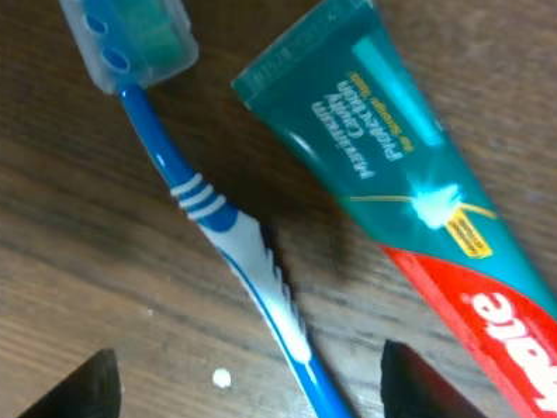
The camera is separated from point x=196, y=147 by 0.112 m.
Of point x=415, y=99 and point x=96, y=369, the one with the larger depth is point x=415, y=99.
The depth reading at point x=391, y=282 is 0.120 m.
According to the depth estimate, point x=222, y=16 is 0.108 m from the camera.
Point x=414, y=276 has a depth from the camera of 0.106 m.
